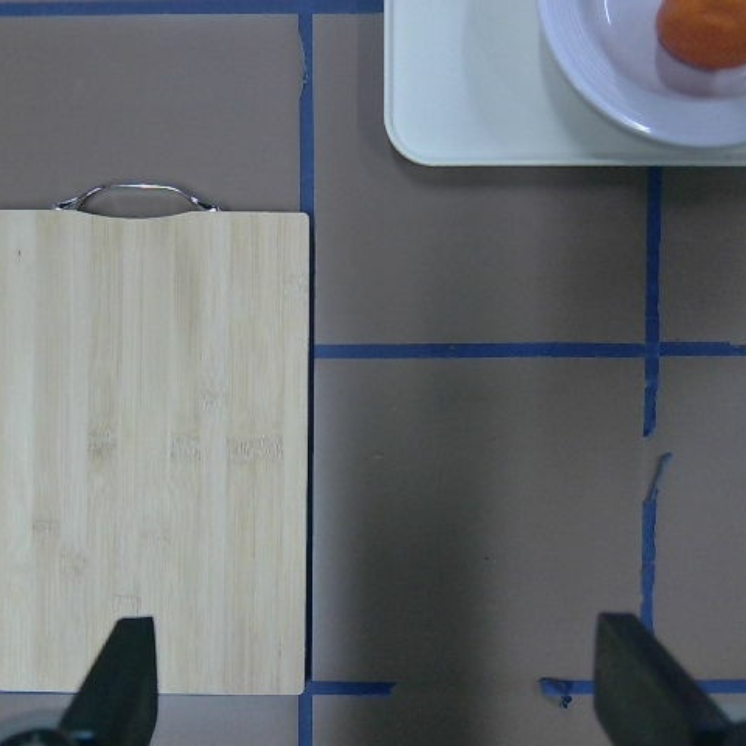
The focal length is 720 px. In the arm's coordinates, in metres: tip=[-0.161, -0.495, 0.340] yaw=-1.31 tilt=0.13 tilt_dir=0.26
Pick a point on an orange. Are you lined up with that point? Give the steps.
Orange: at (715, 34)
Going straight down, the gripper lands at: (336, 467)
Gap right in the picture ≈ 0.234 m
Gap up in the picture ≈ 0.265 m
Picture right, in the arm's axes = (cos(yaw), sin(yaw)) = (cos(-1.31), sin(-1.31)) = (0.258, -0.966)
Picture up, in the arm's axes = (-sin(yaw), cos(yaw)) = (0.966, 0.258)
Move = gap right * picture right + gap up * picture up = 0.234 * (0.258, -0.966) + 0.265 * (0.966, 0.258) = (0.316, -0.158) m
Target = tip + move = (-0.161, -0.495) + (0.316, -0.158) = (0.155, -0.653) m
Distance to move = sqrt(0.316^2 + (-0.158)^2) = 0.353 m
Lined up (within 0.02 m)? 0.353 >= 0.02, so no
